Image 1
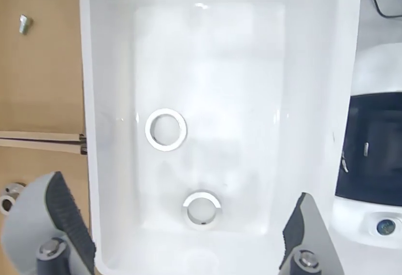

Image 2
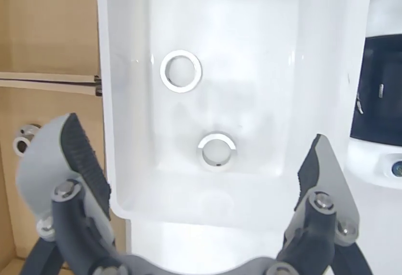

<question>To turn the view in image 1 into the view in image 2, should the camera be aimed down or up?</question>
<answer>down</answer>
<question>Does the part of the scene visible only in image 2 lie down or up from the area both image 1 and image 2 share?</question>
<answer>down</answer>
